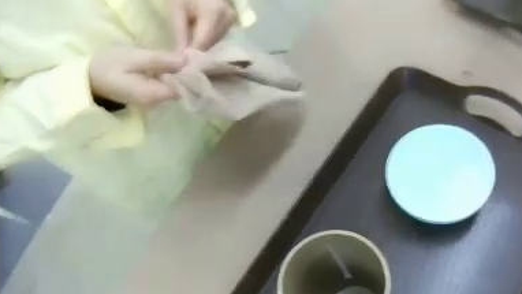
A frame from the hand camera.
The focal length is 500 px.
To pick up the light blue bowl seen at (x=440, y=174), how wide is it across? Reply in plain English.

The light blue bowl seen at (x=440, y=174) is approximately 11.6 cm in width.

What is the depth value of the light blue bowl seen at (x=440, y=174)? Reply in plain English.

From the viewpoint of this photo, the light blue bowl seen at (x=440, y=174) is 51.1 cm away.

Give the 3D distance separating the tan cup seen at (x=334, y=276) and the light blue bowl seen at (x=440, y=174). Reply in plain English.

The straight-line distance between the tan cup seen at (x=334, y=276) and the light blue bowl seen at (x=440, y=174) is 15.7 cm.

